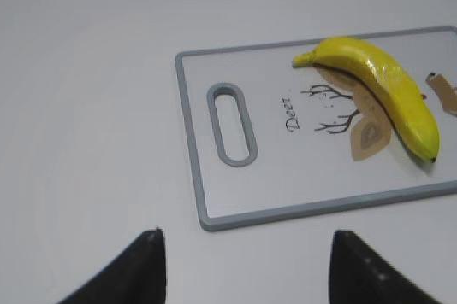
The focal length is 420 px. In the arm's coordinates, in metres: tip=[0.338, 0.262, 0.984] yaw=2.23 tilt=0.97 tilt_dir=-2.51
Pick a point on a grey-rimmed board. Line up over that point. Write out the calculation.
Grey-rimmed board: pixel (212, 189)
Spot straight below the gripper: below the image
Offset right in the image: about -0.018 m
Offset up in the image: about 0.153 m
Image right, in the arm's axes = (cos(yaw), sin(yaw)) = (cos(2.23), sin(2.23)) = (-0.612, 0.790)
Image up, in the arm's axes = (-sin(yaw), cos(yaw)) = (-0.790, -0.612)
Move = offset right * image right + offset up * image up = -0.018 * (-0.612, 0.790) + 0.153 * (-0.790, -0.612) = (-0.110, -0.108) m
New position = tip + move = (0.338, 0.262) + (-0.110, -0.108) = (0.228, 0.154) m
Distance to move = sqrt((-0.110)^2 + (-0.108)^2) = 0.154 m
Lined up already (within 0.02 m)? 0.154 >= 0.02, so no
